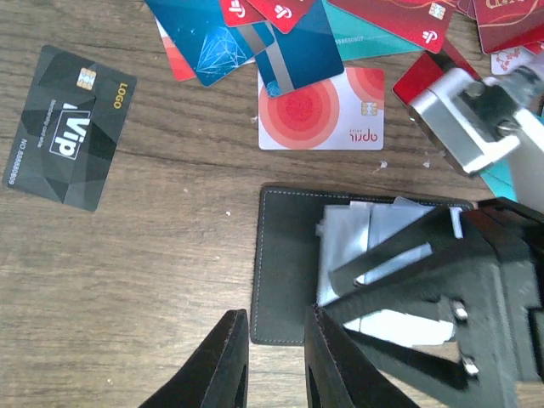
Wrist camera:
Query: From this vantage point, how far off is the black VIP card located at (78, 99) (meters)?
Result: About 0.195 meters.
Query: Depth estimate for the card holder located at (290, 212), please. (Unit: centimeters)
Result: It's roughly 21.9 centimeters from the lens.
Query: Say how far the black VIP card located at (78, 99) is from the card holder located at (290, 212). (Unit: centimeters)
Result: That's roughly 14.5 centimeters.
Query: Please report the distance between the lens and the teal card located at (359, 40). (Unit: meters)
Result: I'd say 0.218 meters.
